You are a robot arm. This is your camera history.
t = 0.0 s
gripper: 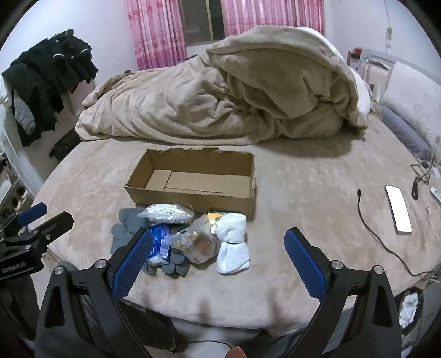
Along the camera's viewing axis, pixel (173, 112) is 0.469 meters out.
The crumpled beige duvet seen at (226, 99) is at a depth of 0.466 meters.
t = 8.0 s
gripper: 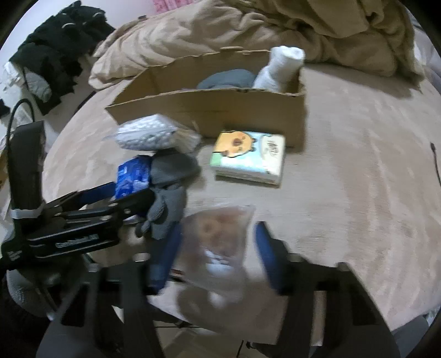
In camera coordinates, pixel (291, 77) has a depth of 0.150 meters.
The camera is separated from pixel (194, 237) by 0.147 meters.
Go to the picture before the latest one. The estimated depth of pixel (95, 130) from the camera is 0.612 meters.
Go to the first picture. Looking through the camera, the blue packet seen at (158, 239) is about 0.261 meters away.
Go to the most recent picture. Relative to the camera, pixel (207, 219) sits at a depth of 0.151 meters.
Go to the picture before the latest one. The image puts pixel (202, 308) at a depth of 0.216 meters.
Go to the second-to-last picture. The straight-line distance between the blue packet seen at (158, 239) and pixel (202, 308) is 0.136 meters.
